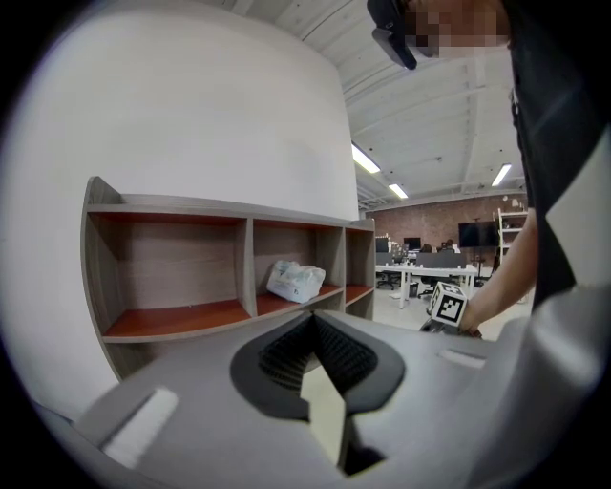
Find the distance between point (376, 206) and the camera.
It's about 5129 millimetres away.
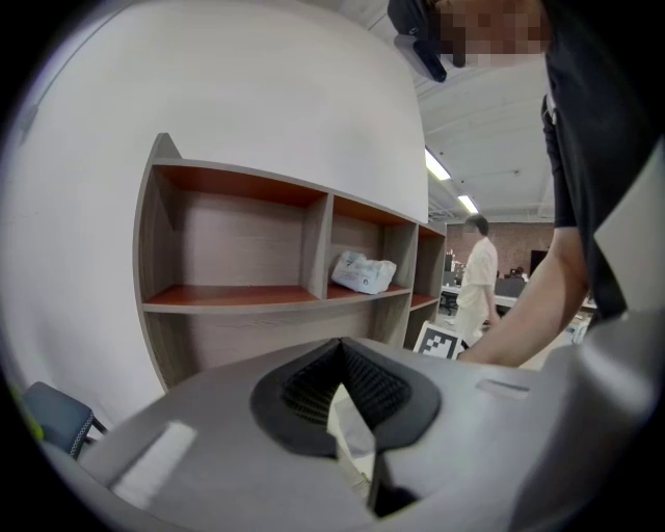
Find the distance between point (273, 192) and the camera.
It's about 279 millimetres away.
